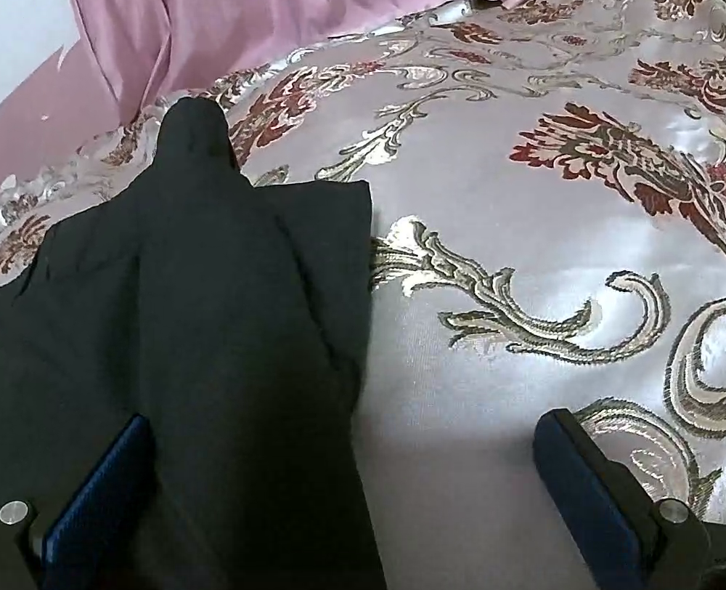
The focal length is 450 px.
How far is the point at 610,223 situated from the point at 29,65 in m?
1.48

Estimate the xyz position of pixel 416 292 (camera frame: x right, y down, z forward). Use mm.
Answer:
(16, -1, 134)

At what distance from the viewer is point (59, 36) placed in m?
0.88

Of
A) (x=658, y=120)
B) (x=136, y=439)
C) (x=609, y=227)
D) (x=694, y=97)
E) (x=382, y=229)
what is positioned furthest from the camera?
(x=694, y=97)

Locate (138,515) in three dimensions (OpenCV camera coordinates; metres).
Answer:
(-0.051, 0.051, 0.084)

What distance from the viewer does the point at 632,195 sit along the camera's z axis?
150 millimetres

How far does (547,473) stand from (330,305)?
7.8 cm

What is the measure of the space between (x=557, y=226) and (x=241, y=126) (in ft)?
1.01

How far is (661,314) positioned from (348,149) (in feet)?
0.54

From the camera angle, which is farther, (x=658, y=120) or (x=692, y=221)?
(x=658, y=120)

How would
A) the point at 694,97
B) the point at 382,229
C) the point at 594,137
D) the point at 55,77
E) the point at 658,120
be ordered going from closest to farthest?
1. the point at 382,229
2. the point at 594,137
3. the point at 658,120
4. the point at 694,97
5. the point at 55,77

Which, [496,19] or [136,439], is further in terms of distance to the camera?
[496,19]

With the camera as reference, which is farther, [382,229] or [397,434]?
[382,229]

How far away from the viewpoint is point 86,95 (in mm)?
1009

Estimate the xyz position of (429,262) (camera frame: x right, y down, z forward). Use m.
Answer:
(0.021, -0.010, 0.142)

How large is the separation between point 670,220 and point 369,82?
0.22 m

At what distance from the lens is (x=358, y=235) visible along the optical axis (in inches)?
5.94

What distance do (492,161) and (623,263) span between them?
2.96 inches

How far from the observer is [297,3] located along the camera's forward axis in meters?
0.89

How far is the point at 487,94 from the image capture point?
24.2cm

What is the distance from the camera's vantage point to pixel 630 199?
14.7 centimetres

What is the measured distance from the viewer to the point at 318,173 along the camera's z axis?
8.33 inches

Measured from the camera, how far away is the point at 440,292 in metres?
0.13
